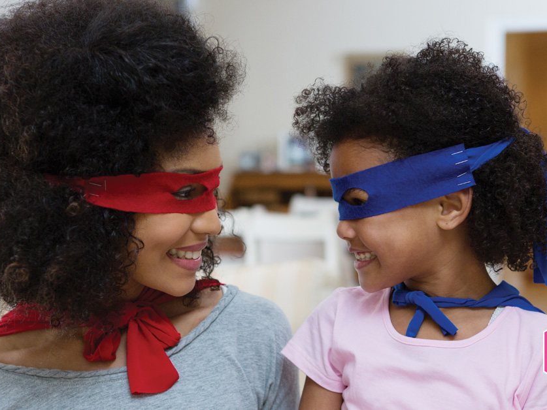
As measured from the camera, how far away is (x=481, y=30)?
6984 mm

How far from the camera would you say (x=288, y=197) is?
7.49 m

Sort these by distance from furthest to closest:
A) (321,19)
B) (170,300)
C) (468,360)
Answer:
1. (321,19)
2. (170,300)
3. (468,360)

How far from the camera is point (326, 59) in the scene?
25.1ft

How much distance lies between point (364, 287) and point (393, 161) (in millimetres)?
242

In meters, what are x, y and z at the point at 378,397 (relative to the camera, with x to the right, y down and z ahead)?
(0.19, 0.34, 1.08)

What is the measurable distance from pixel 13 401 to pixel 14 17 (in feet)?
2.26

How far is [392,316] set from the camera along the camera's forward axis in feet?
3.89

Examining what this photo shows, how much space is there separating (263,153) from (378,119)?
6815 millimetres

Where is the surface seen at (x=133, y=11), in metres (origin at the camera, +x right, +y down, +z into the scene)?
(-0.25, -0.34, 1.06)

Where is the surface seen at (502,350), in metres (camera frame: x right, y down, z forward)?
(0.39, 0.25, 1.05)

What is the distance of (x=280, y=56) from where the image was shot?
307 inches

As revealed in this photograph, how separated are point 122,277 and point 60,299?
113 millimetres

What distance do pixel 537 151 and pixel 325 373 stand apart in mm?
574

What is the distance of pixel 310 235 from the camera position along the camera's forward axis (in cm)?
334

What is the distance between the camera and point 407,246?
3.60 ft

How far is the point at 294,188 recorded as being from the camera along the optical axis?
722cm

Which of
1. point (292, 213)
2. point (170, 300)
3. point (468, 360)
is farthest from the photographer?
point (292, 213)

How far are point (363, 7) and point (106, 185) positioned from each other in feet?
22.9

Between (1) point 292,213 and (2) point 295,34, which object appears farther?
(2) point 295,34

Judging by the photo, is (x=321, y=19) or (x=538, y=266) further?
(x=321, y=19)

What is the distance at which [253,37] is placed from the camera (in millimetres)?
7910

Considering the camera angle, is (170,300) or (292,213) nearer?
(170,300)
